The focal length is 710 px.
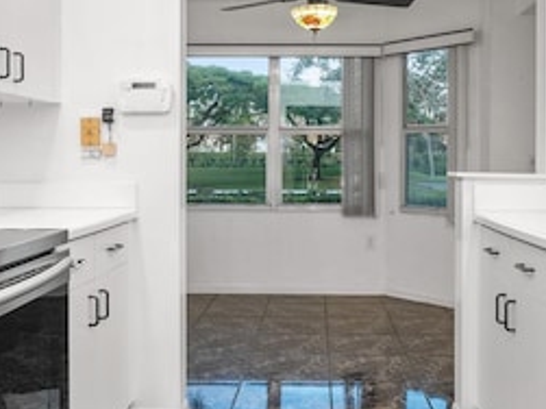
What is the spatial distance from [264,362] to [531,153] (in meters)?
2.50

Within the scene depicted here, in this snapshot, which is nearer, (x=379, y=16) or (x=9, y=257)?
(x=9, y=257)

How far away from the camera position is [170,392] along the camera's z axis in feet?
10.1

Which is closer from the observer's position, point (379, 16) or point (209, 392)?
point (209, 392)

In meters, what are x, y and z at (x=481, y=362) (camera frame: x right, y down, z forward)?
(0.86, 0.65, 2.90)

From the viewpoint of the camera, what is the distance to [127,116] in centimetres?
306

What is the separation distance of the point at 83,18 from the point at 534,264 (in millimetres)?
2097

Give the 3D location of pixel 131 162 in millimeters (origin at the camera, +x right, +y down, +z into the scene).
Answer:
(-603, -184, 3063)

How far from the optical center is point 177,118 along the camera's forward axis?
3.05 metres

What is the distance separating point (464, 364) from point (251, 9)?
3947 millimetres

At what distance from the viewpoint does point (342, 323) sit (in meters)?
5.03

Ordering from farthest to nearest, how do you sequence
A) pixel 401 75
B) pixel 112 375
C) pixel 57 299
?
pixel 401 75, pixel 112 375, pixel 57 299

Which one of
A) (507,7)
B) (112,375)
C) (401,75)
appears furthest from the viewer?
(401,75)

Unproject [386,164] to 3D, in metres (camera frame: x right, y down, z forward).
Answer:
(0.99, -0.35, 6.11)

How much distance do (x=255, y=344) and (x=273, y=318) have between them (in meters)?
0.74

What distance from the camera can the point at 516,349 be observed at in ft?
7.72

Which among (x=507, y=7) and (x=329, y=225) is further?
(x=329, y=225)

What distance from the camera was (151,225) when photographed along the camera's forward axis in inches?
121

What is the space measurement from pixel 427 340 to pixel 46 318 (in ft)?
10.0

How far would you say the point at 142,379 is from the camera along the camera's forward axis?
10.1 feet

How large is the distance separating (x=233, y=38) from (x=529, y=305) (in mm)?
4463

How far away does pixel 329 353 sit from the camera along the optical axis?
423 cm

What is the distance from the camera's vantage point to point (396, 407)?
326cm
